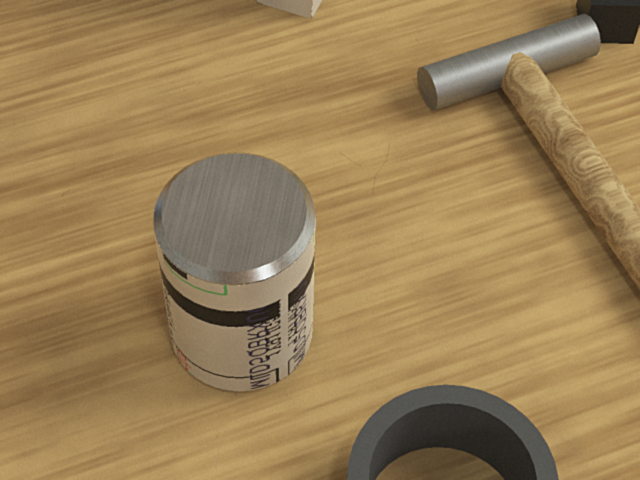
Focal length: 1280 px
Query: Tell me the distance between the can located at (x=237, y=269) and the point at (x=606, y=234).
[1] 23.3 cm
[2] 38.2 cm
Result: [1]
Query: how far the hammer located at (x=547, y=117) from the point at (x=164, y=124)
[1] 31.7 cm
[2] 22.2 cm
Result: [2]
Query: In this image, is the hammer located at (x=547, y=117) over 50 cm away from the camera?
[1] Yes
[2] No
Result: [1]
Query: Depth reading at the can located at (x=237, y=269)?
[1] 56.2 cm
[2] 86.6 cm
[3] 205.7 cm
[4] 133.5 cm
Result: [1]
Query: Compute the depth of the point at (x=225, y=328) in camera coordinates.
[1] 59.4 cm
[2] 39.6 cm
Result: [1]
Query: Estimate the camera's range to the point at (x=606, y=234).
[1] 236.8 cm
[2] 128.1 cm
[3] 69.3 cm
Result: [3]
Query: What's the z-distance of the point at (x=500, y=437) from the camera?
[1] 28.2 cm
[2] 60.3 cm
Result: [2]
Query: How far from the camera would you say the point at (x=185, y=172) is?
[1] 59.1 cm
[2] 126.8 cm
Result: [1]
